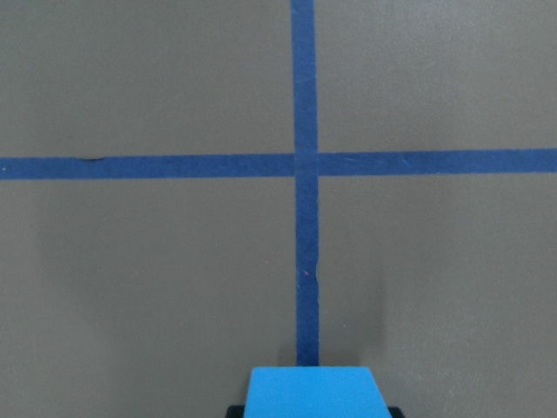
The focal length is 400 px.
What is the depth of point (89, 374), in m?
0.18
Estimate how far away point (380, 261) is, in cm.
17.4
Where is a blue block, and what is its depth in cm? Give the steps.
Location: (283, 392)
Opposite edges: (248, 392), (379, 392)
Apparent span = 379 - 248 = 131 px
Physical span ≈ 4.6 cm
Depth = focal length × physical span / apparent span = 400 × 4.6 / 131 = 14.0 cm
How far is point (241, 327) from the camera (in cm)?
17.8
